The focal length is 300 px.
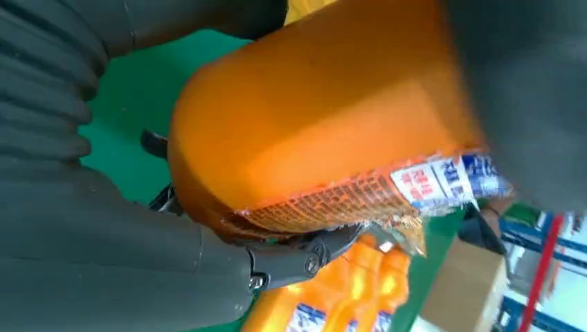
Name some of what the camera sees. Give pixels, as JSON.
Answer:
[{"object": "bottle", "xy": [311, 117]}]

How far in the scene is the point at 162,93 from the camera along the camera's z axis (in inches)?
8.25

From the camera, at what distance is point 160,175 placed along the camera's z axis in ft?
0.721

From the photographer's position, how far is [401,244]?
0.452 m

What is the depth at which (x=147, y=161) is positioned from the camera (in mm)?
211
